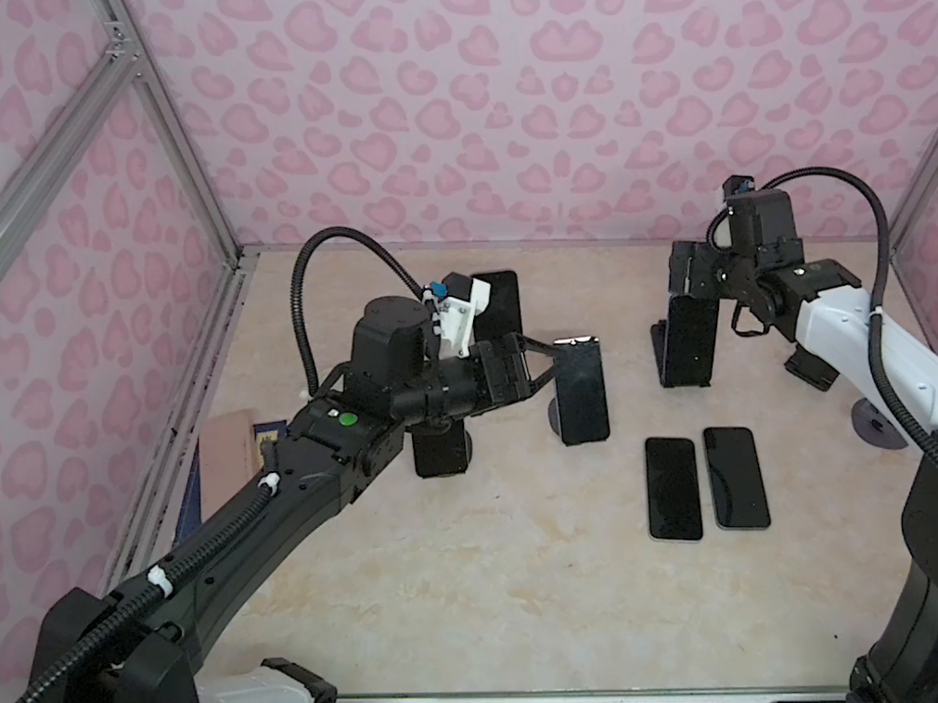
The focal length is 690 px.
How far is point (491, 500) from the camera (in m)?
0.931
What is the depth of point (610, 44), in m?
0.988
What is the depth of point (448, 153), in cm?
111.9
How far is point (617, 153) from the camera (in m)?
1.123
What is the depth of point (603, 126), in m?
1.085
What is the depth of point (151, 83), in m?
0.977
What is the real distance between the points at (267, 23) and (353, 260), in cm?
41.8
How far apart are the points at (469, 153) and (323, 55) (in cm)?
26.5
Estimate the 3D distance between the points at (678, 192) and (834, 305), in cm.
59.5
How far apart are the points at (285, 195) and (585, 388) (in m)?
0.611
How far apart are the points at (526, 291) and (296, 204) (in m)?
0.422
